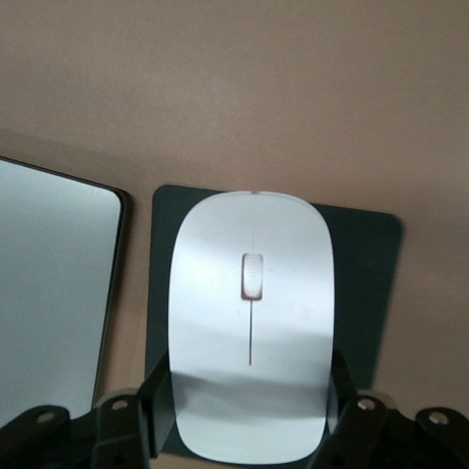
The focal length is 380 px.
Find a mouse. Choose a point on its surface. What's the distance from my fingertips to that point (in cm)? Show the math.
Where the fingertips would meet: at (252, 381), depth ≈ 16.4 cm
Mouse: at (250, 305), depth ≈ 13.7 cm
Forward = object depth − fingertip depth = 13.7 − 16.4 = -2.7 cm
Right of the fingertips ≈ 0.1 cm
Down from the fingertips ≈ -3.8 cm
Total distance = √(forward² + right² + down²) = √((-2.7)² + 0.1² + (-3.8)²) = 4.7 cm
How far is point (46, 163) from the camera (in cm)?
25.7
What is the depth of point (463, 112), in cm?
22.6
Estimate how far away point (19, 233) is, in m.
0.259
